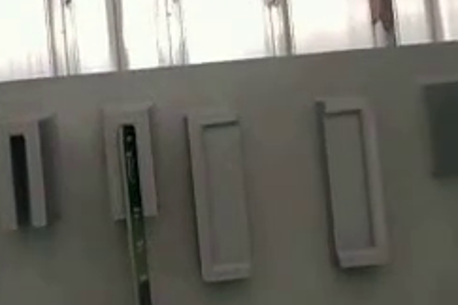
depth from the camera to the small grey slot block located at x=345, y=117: 26.1 cm
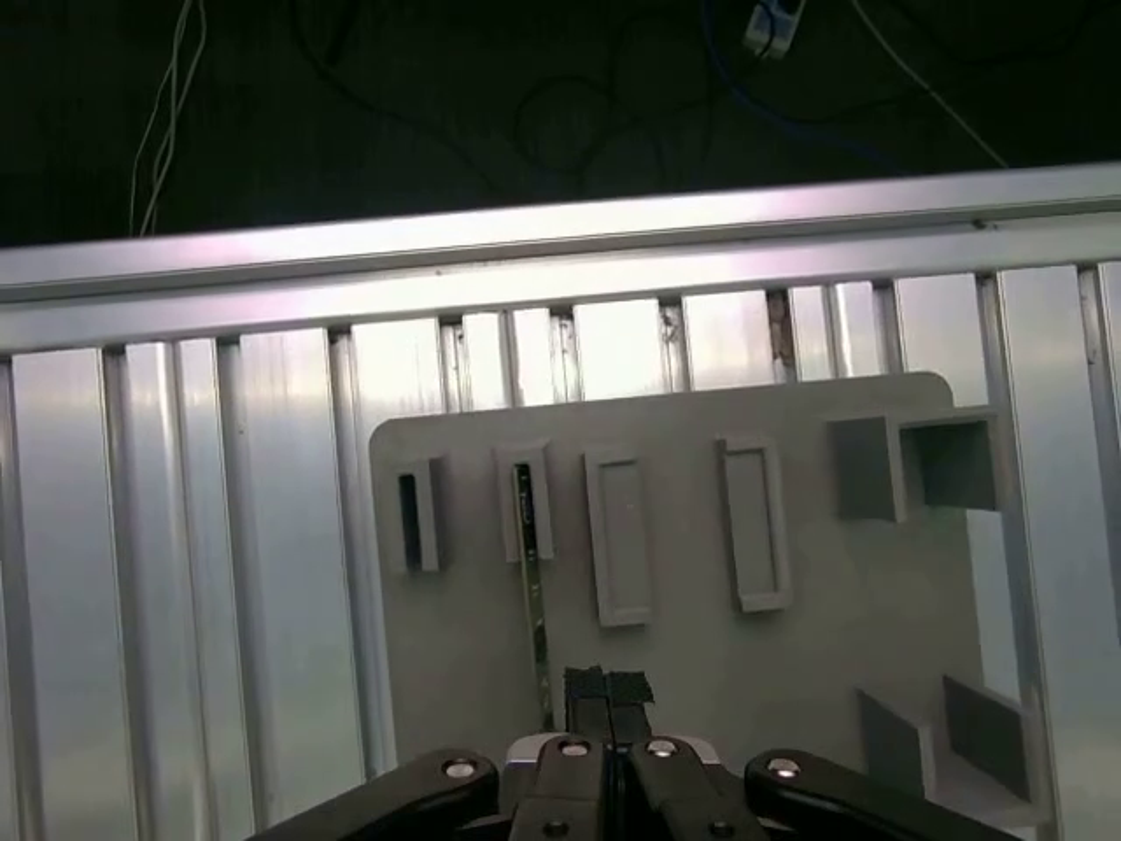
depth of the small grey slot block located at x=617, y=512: 23.2 cm
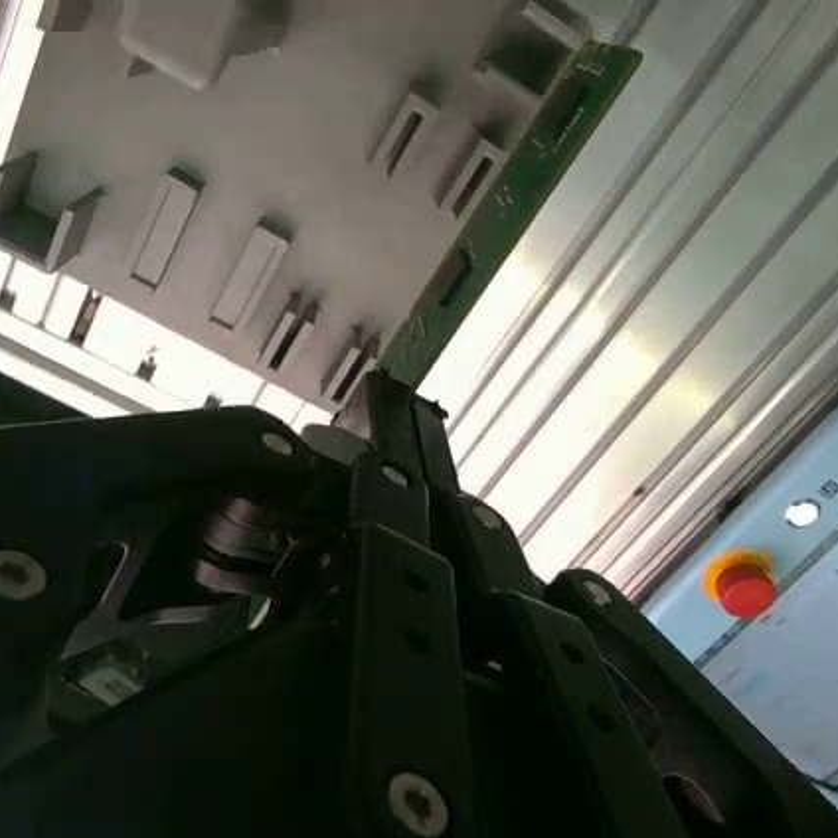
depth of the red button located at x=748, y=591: 41.9 cm
